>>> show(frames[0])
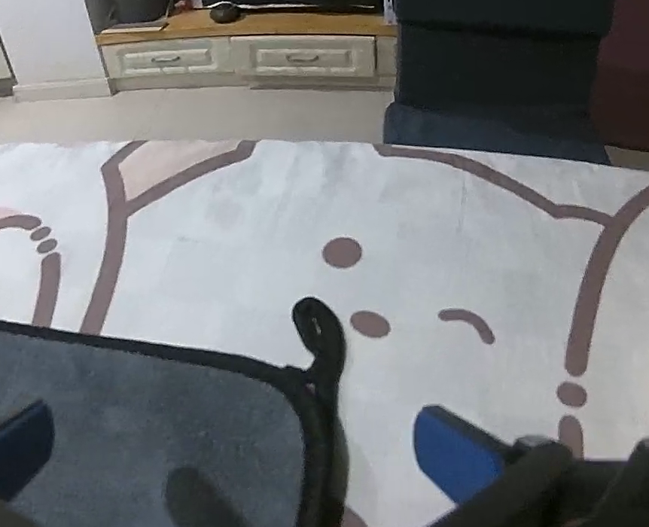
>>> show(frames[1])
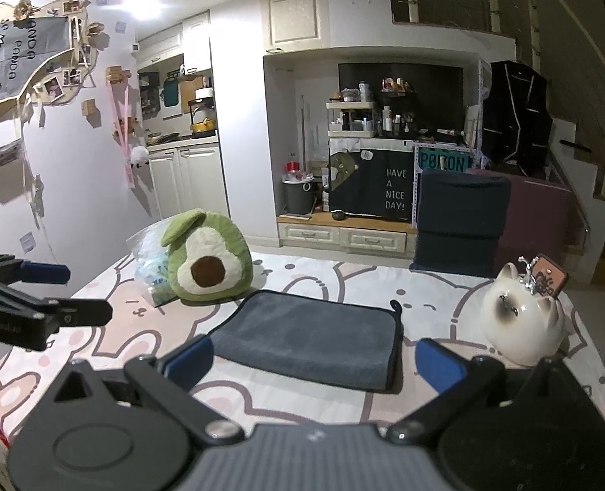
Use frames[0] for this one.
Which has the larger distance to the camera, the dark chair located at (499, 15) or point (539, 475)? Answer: the dark chair located at (499, 15)
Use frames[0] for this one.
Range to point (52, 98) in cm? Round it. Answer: 201 centimetres
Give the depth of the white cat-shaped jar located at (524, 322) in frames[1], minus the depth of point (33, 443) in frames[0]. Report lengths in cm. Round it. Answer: 27 centimetres
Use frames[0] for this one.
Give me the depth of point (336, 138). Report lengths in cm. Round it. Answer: 169 centimetres
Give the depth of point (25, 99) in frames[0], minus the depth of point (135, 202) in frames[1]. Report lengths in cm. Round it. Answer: 80 centimetres
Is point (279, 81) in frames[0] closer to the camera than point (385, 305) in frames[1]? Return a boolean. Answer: false
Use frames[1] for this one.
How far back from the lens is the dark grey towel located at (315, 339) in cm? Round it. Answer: 49 centimetres
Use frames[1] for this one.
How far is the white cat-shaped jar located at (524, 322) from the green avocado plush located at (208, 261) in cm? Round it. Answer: 58 centimetres
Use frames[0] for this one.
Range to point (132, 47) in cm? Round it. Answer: 184 centimetres
